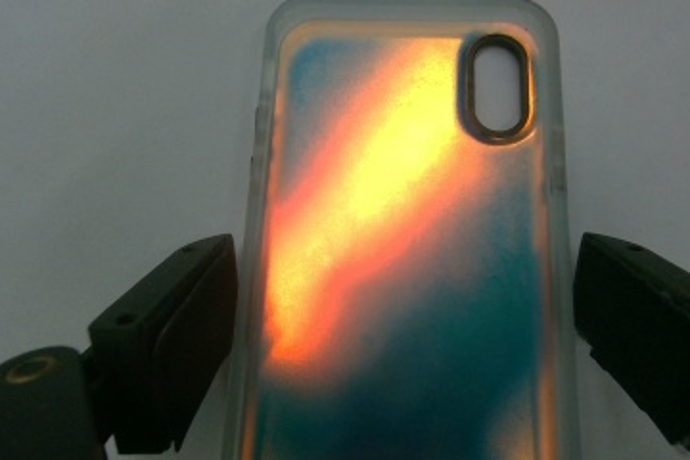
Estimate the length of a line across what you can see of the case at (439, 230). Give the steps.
True span ≈ 7.1 cm
Edges: (246, 230), (568, 230)
Span in the image = 568 - 246 = 322 px
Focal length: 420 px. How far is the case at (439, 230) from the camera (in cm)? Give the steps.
Distance from the camera = focal length · true span / span in the image = 420 · 7.1 / 322 = 9.3 cm
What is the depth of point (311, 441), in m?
0.086
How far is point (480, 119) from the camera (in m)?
0.099
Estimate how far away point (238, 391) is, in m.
0.087
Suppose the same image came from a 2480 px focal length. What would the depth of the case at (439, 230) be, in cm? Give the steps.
Distance from the camera = focal length · true span / span in the image = 2480 · 7.1 / 322 = 54.7 cm
